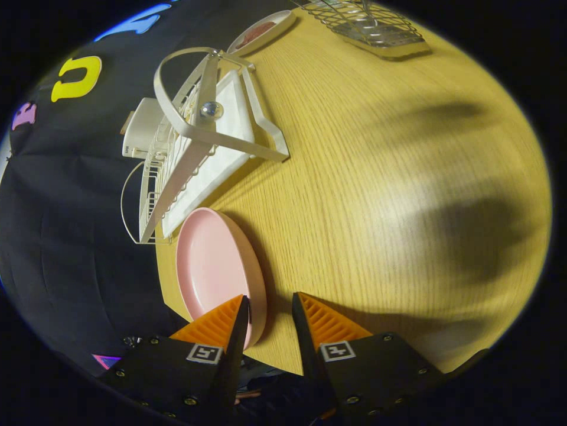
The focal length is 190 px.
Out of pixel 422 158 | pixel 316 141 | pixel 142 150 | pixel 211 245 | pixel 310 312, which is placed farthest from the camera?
pixel 142 150

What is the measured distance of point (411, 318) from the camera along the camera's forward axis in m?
0.081

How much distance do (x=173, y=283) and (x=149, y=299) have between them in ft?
1.992

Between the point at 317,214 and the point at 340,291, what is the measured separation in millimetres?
66

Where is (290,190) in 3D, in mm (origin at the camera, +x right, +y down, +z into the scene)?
(6, -21, 159)

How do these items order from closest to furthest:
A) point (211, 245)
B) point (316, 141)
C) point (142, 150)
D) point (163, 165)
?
point (316, 141)
point (211, 245)
point (142, 150)
point (163, 165)

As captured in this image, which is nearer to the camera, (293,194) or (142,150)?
(293,194)

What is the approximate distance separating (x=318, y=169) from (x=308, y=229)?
5.2 cm

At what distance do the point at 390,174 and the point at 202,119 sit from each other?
12.4 cm

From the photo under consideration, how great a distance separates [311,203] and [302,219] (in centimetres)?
1.7

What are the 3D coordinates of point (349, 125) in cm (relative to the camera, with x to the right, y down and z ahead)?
(4.8, -7.1, 12.0)

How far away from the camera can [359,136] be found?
114 mm

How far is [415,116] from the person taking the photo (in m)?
0.084

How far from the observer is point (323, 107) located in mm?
135

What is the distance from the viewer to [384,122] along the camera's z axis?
10.1 cm

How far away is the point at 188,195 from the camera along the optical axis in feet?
1.155

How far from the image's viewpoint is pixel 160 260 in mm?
533

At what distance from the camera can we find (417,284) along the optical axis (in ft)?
0.274

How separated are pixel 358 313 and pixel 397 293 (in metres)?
0.033

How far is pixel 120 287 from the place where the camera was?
64.7 centimetres

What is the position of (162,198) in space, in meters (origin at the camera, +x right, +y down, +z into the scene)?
(-0.118, -0.018, 0.163)

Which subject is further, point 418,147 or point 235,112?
point 235,112
